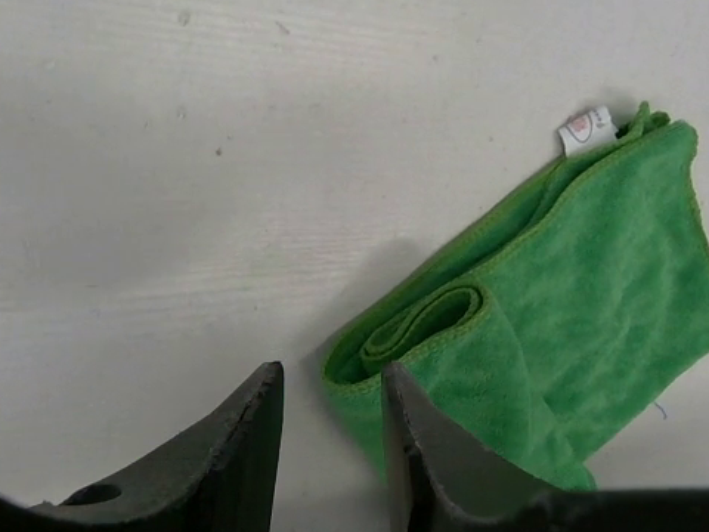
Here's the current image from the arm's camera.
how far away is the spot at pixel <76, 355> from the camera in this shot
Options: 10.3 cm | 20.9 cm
20.9 cm
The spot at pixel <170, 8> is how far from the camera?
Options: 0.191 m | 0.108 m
0.191 m
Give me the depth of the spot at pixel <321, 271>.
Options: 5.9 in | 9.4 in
9.4 in
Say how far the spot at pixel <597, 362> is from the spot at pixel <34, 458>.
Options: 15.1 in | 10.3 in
10.3 in
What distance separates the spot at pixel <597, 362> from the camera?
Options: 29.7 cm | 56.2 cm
29.7 cm
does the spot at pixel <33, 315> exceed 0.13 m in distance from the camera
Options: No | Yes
Yes
